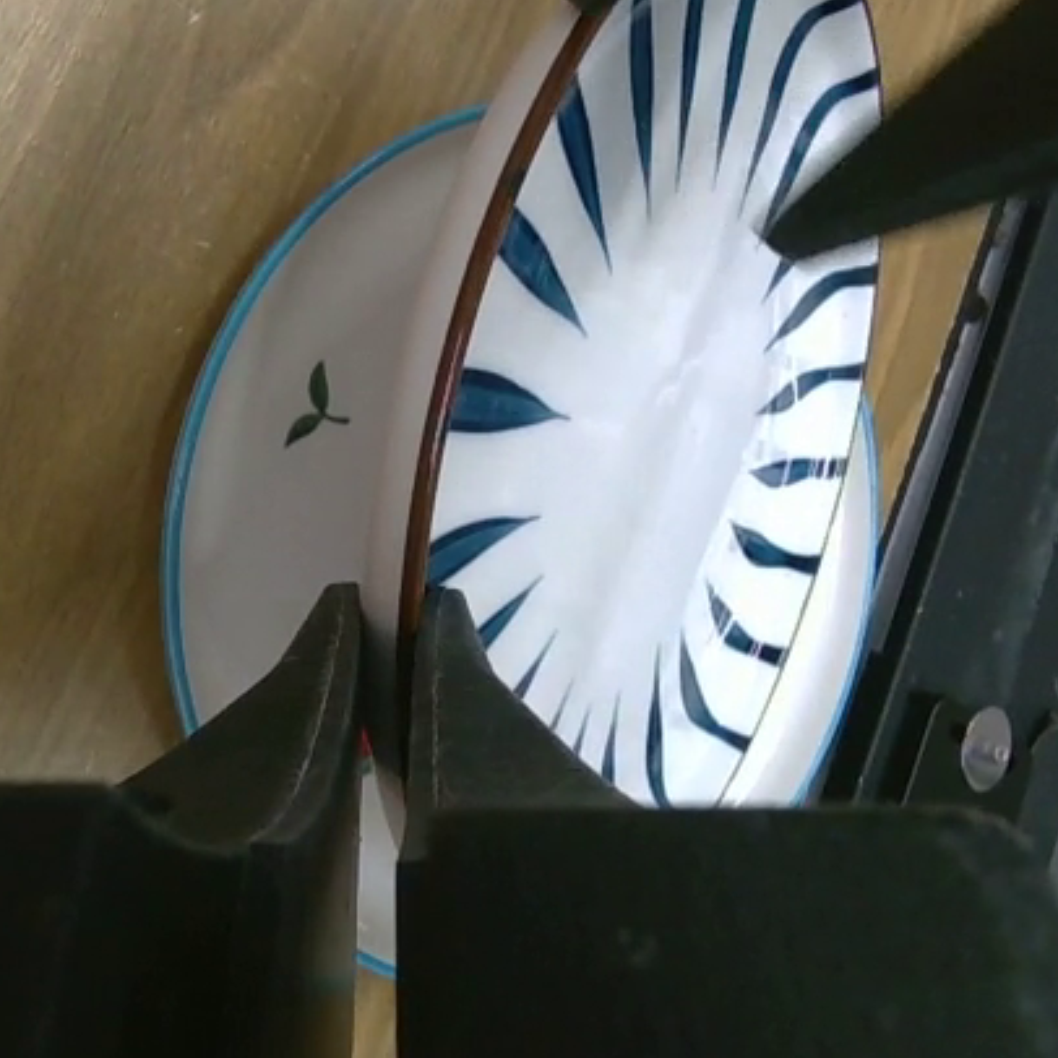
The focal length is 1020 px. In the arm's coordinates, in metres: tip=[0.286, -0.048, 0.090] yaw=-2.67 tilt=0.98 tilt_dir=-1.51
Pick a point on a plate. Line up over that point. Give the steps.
Plate: at (282, 433)
Spot straight below the gripper: (233, 574)
Error right in the image ~ 0.011 m
Error up in the image ~ 0.029 m
Image right, in the arm's axes = (cos(yaw), sin(yaw)) = (cos(-2.67), sin(-2.67)) = (-0.891, -0.454)
Image up, in the arm's axes = (-sin(yaw), cos(yaw)) = (0.454, -0.891)
Move = error right * image right + error up * image up = 0.011 * (-0.891, -0.454) + 0.029 * (0.454, -0.891) = (0.003, -0.031) m
Goal = tip + move = (0.286, -0.048) + (0.003, -0.031) = (0.289, -0.079) m
Distance to move = sqrt(0.003**2 + (-0.031)**2) = 0.031 m
Lined up before moving (within 0.02 m)? 0.031 >= 0.02, so no
